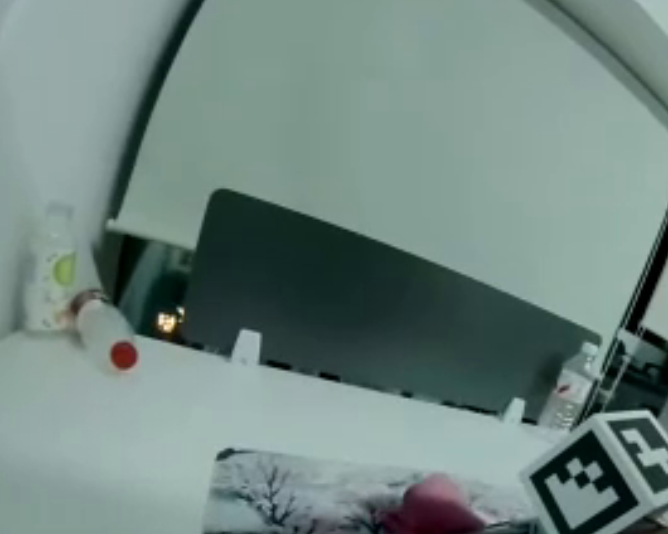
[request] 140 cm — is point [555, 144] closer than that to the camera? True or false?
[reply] True.
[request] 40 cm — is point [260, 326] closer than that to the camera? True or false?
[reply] False.
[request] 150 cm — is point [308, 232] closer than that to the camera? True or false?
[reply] True.
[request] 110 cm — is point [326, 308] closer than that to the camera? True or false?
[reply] True.
